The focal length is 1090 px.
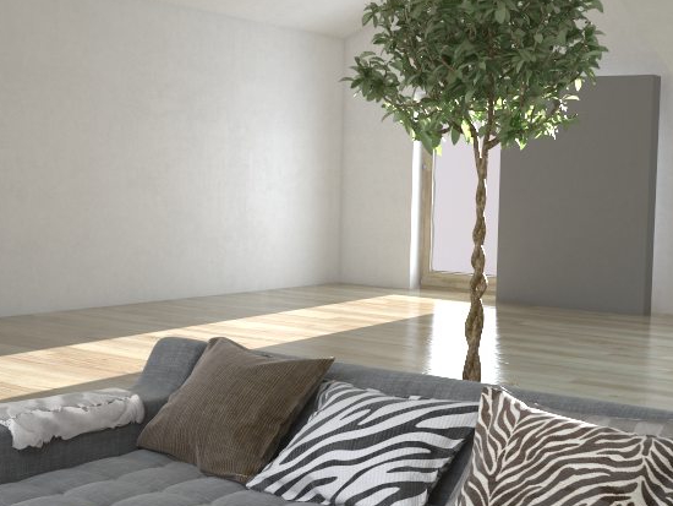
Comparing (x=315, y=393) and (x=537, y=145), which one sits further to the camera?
(x=537, y=145)

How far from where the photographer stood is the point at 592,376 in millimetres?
6756

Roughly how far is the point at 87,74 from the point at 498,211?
13.5 feet

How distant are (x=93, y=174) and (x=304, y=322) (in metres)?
2.35

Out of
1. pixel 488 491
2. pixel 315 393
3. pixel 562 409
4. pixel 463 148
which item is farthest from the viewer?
pixel 463 148

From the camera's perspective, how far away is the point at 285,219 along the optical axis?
11803mm

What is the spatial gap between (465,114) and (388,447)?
1.22 meters

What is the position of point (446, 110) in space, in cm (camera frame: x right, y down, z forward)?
(32, -41, 314)

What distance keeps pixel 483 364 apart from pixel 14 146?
14.4ft

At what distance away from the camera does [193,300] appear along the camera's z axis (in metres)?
10.5

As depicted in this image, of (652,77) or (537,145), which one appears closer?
(652,77)

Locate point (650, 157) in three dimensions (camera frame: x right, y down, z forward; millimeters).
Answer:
(2910, -888, 9846)

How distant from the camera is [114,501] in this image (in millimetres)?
2780

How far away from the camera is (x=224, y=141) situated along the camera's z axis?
36.2 ft

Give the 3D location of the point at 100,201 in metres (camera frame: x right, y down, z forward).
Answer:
(-2.06, -0.45, 9.89)

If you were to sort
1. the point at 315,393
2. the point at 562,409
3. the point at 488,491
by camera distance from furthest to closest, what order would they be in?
the point at 315,393 > the point at 562,409 > the point at 488,491

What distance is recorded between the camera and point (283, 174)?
38.5 feet

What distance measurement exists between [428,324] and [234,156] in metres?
3.12

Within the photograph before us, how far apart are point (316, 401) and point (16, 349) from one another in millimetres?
4953

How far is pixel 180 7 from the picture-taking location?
412 inches

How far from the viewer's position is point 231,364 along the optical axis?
314 cm

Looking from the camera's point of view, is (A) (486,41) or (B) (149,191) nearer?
(A) (486,41)

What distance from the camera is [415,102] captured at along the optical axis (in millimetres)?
3267
